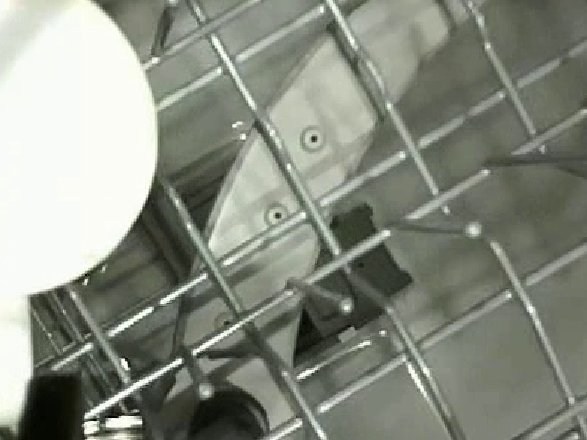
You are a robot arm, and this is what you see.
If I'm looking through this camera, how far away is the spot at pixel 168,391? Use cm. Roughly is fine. Looks like 39 centimeters.
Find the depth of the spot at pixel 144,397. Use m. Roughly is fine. It's roughly 0.38 meters from the lens.
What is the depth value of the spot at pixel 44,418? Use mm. 136 millimeters.
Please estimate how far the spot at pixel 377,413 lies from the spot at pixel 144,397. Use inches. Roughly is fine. I'd say 18 inches.
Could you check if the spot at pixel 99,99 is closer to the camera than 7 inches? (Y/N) N.
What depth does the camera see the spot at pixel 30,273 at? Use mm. Roughly 254 millimeters from the viewpoint.
